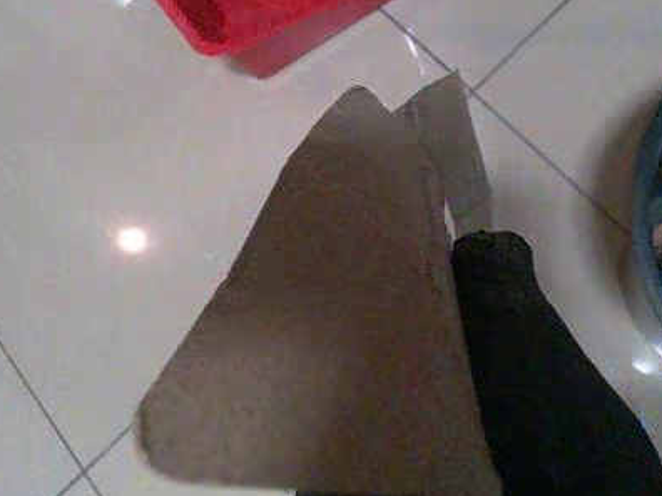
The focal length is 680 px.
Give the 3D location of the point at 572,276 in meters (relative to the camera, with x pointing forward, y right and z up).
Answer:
(0.577, 0.209, -0.025)

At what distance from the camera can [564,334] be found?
0.071m

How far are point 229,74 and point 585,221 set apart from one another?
0.385 m

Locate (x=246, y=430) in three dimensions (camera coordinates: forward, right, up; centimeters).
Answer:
(5.3, -0.6, -1.4)

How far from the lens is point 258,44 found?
25.20 inches

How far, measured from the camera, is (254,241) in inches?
2.81

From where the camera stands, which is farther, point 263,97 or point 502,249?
point 263,97

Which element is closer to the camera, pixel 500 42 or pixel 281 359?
pixel 281 359

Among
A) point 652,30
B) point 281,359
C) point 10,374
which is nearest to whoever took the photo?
point 281,359

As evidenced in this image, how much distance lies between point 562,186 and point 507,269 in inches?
21.69

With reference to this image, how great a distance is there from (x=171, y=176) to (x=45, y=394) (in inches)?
10.16

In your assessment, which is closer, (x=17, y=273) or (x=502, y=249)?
(x=502, y=249)

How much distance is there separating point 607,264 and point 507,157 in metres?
0.131

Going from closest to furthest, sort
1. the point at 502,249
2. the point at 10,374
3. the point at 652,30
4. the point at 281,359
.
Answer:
the point at 281,359, the point at 502,249, the point at 652,30, the point at 10,374

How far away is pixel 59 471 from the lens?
0.716 meters

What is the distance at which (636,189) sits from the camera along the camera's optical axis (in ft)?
1.286

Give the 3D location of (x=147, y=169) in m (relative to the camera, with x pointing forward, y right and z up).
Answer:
(0.730, -0.189, 0.082)

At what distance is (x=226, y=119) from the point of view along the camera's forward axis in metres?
0.707

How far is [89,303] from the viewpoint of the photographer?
734 millimetres

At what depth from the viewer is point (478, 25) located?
63.4cm

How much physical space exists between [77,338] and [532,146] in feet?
1.624

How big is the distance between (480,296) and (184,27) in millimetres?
601

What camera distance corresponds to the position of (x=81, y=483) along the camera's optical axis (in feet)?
2.318
